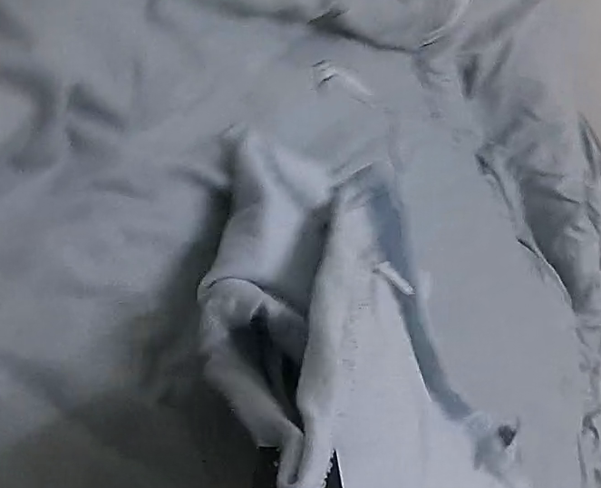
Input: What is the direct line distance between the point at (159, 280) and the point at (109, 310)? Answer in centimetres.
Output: Roughly 2.4 cm.
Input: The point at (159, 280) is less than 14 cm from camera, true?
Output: No
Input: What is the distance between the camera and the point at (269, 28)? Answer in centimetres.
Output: 29.2 cm.
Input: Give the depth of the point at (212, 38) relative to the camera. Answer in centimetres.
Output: About 24.6 cm from the camera.
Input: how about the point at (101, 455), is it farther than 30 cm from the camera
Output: No
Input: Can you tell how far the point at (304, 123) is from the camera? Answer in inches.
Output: The depth is 11.4 in.
